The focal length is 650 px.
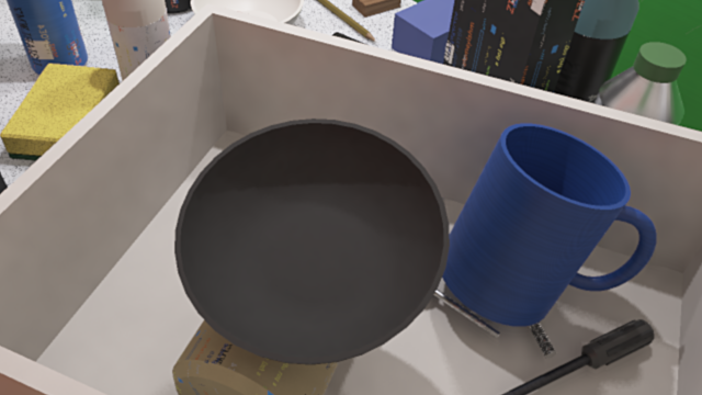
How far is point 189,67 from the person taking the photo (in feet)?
1.554

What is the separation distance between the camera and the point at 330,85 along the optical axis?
48.5 cm

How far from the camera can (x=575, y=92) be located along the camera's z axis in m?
0.548

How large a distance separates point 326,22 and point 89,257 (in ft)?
1.246

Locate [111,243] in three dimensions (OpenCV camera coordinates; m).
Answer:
(-0.167, 0.032, 0.449)

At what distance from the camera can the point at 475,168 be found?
1.600 feet

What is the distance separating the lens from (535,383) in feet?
1.326

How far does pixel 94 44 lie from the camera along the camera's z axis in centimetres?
65.0

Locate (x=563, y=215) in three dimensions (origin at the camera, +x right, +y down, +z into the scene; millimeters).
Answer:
(117, 10, 361)

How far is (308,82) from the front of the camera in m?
0.492

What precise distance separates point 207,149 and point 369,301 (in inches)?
9.96

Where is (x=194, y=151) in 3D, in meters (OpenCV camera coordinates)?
(-0.127, -0.037, 0.523)

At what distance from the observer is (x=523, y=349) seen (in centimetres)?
43.3

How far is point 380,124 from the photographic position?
1.620 ft
